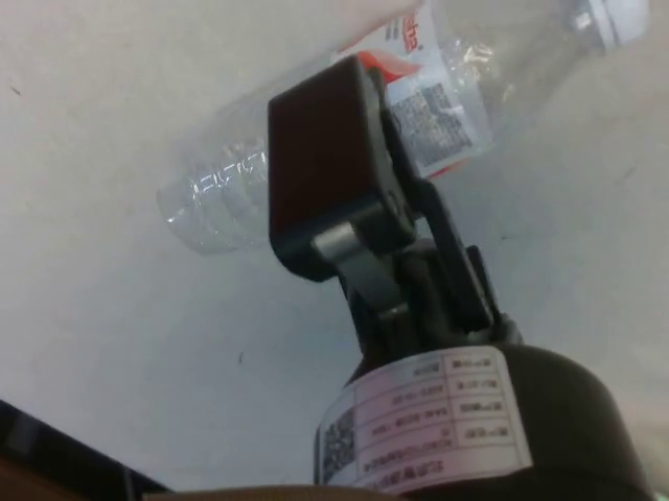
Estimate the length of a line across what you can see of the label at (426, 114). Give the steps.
Real size: about 6.4 cm
Edge pixels: (379, 29), (454, 163)
Apparent size = sqrt((454 - 379)^2 + (163 - 29)^2) = 154 px
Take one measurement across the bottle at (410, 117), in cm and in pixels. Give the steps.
Real size: about 6.5 cm
Edge pixels: (366, 35), (439, 172)
Apparent size = sqrt((439 - 366)^2 + (172 - 35)^2) = 155 px
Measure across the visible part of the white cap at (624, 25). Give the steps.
Real size: about 1.8 cm
Edge pixels: (598, 25), (647, 25)
Apparent size = 647 - 598 = 49 px
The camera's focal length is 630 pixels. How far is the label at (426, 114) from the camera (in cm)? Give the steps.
Depth = focal length * real size / apparent size = 630 * 6.4 / 154 = 26.2 cm
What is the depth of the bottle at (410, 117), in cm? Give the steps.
Depth = focal length * real size / apparent size = 630 * 6.5 / 155 = 26.4 cm
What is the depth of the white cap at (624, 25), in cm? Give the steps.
Depth = focal length * real size / apparent size = 630 * 1.8 / 49 = 23.1 cm
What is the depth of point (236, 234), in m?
0.307
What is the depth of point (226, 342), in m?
0.478
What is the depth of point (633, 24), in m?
0.238
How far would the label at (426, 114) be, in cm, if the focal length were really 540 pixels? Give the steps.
Depth = focal length * real size / apparent size = 540 * 6.4 / 154 = 22.4 cm
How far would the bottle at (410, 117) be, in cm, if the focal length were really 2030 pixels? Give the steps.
Depth = focal length * real size / apparent size = 2030 * 6.5 / 155 = 85.1 cm
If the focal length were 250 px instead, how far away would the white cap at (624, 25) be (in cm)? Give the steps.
Depth = focal length * real size / apparent size = 250 * 1.8 / 49 = 9.2 cm
